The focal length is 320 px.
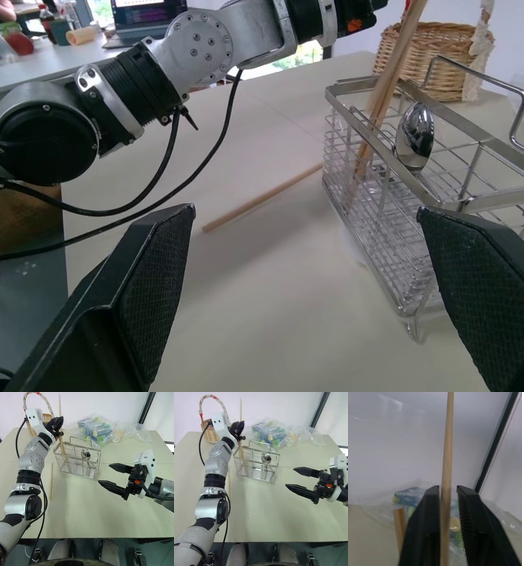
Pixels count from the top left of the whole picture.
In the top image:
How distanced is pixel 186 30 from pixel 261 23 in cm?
5.9

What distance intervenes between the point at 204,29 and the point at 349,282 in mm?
253

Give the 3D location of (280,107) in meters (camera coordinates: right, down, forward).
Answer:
(0.044, -0.172, 0.633)

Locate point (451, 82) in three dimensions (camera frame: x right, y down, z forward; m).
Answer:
(0.357, -0.211, 0.598)

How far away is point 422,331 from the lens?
0.27m

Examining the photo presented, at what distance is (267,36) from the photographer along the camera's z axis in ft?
0.84

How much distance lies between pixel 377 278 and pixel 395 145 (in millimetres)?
137

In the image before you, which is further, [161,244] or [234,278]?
[234,278]

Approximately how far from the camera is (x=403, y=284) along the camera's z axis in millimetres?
297

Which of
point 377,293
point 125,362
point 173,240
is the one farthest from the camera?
point 377,293

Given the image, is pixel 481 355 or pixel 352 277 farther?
pixel 352 277

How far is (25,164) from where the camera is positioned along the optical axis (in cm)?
21.4

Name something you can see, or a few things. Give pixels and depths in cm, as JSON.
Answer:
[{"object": "leaning chopstick", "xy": [385, 90], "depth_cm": 32.8}]

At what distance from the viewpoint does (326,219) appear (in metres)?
0.38

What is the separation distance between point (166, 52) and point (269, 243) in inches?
8.34

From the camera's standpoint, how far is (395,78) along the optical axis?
325 mm

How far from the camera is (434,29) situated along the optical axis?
664 mm

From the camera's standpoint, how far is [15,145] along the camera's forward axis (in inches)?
8.09
